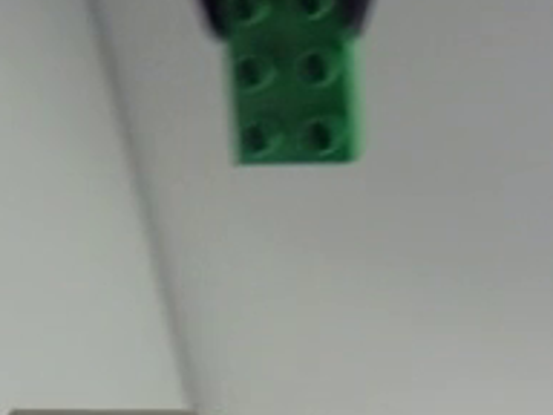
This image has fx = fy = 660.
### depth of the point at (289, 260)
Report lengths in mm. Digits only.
697

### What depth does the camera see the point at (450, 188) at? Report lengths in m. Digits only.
0.678

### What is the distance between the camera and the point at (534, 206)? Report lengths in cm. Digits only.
66.1

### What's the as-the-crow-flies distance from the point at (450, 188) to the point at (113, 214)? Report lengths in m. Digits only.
0.349

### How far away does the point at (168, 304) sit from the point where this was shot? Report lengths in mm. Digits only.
711

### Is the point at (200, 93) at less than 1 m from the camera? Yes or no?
Yes.

